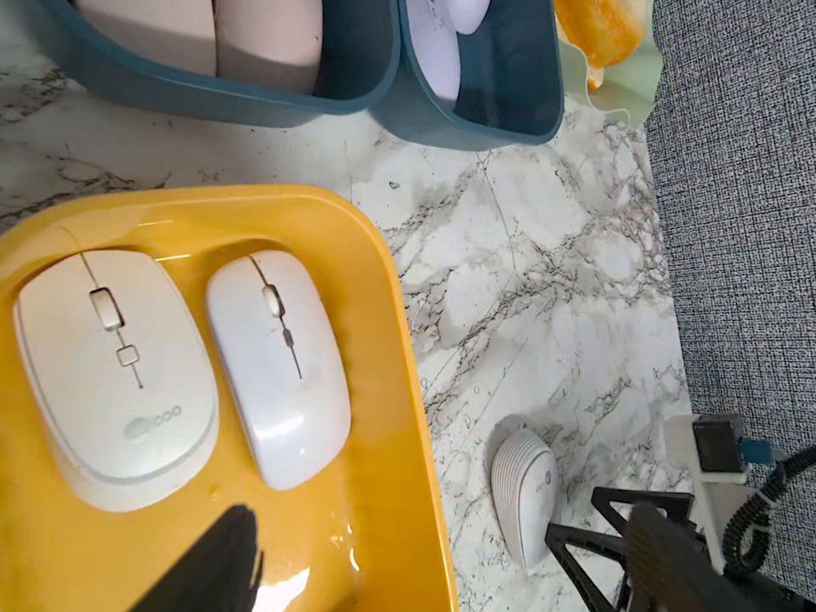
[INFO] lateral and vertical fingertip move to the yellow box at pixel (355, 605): 1.6 inches left; 7.5 inches down
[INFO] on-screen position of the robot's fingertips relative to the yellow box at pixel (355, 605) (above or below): above
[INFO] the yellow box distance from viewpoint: 10.4 inches
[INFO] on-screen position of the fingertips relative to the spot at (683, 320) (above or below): below
